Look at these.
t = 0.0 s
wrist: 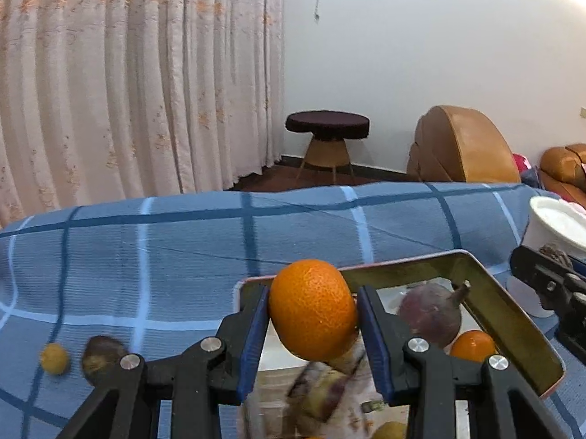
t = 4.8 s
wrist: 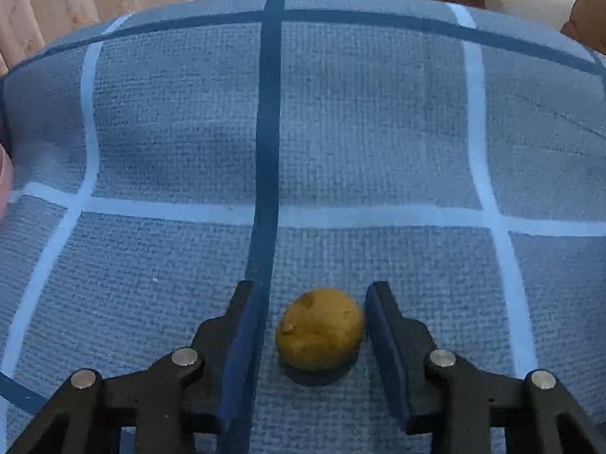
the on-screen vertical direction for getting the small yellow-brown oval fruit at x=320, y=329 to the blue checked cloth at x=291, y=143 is up
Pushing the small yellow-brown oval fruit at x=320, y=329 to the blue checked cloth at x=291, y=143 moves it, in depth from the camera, farther
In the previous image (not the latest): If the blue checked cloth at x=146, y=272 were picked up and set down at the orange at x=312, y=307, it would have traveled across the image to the right.
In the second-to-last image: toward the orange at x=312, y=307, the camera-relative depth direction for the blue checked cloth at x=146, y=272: closer
